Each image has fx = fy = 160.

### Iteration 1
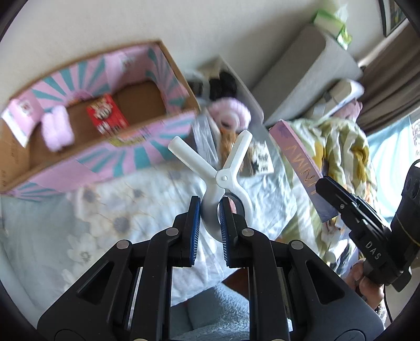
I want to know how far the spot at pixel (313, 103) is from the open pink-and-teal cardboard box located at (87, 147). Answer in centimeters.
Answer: 85.5 centimetres
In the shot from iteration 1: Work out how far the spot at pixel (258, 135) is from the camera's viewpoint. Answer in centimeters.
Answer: 35.3 centimetres
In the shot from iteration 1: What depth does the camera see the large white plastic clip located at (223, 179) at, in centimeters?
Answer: 12.6 centimetres

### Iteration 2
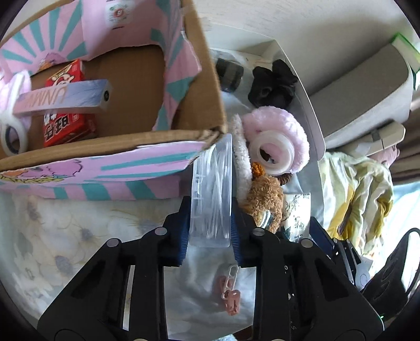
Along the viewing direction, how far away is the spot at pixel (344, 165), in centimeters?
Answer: 48.8 centimetres

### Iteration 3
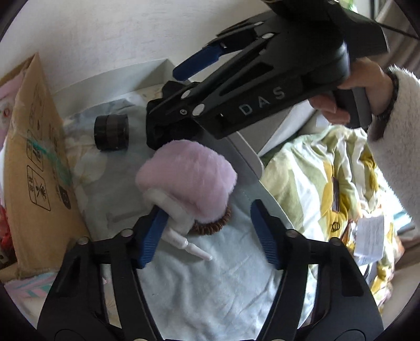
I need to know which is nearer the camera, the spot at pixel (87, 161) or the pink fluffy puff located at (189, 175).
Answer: The pink fluffy puff located at (189, 175)
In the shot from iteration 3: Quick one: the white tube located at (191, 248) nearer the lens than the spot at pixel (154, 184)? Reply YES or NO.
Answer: NO

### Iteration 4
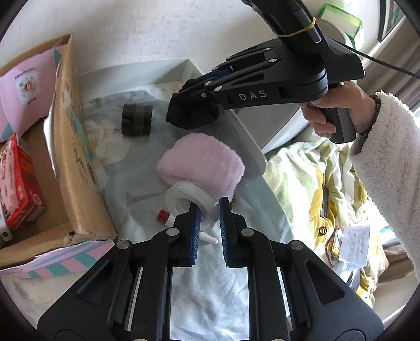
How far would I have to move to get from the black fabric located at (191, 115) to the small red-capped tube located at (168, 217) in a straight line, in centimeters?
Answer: 12.4 centimetres
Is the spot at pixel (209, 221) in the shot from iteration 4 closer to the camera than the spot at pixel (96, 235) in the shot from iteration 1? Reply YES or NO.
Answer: YES
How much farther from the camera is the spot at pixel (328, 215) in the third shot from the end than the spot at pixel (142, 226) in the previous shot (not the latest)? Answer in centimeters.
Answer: 31.2 centimetres
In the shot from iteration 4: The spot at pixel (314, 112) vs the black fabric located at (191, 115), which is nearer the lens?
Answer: The spot at pixel (314, 112)
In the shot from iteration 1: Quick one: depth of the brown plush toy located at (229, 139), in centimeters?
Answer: 29.0 centimetres
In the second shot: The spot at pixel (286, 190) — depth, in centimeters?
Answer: 18.8 centimetres
